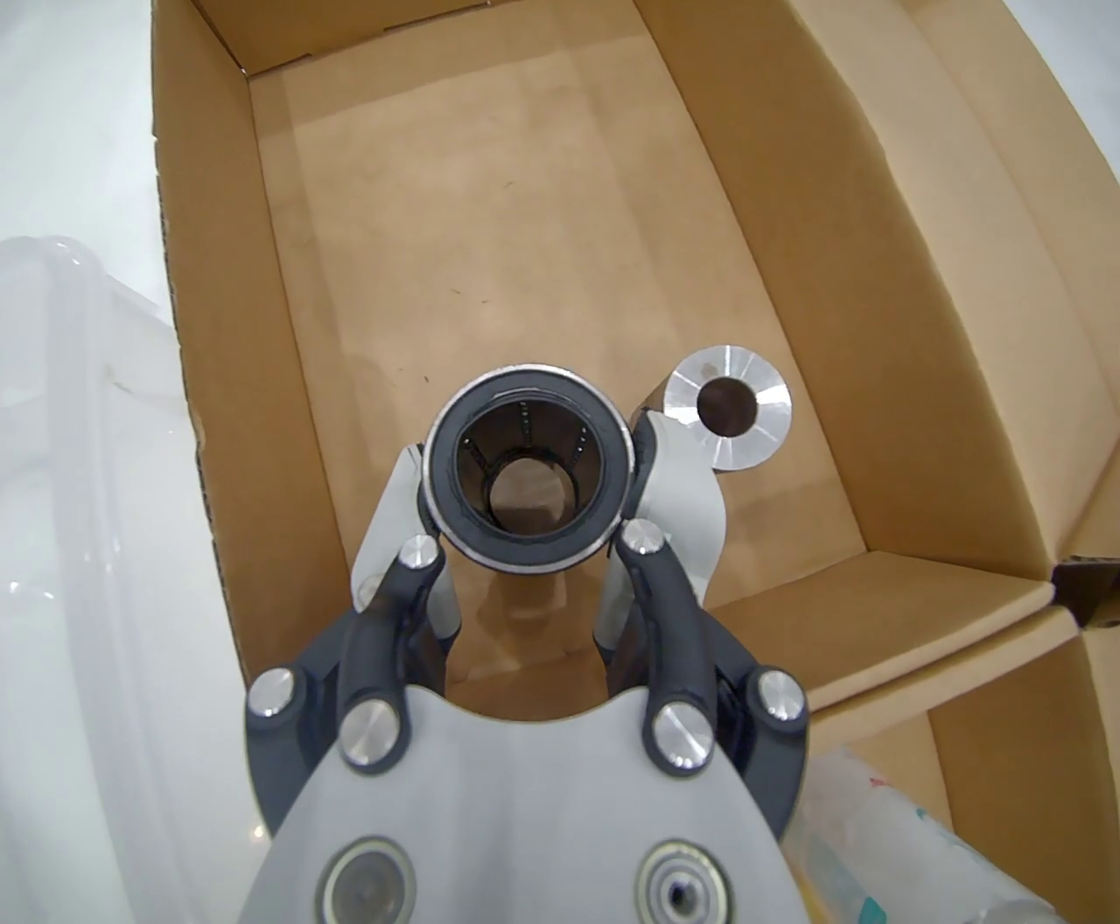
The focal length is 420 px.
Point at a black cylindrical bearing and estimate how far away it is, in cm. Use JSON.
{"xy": [554, 514], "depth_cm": 16.1}
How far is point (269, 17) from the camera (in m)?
0.176
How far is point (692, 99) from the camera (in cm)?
18.3
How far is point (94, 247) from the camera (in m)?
0.193
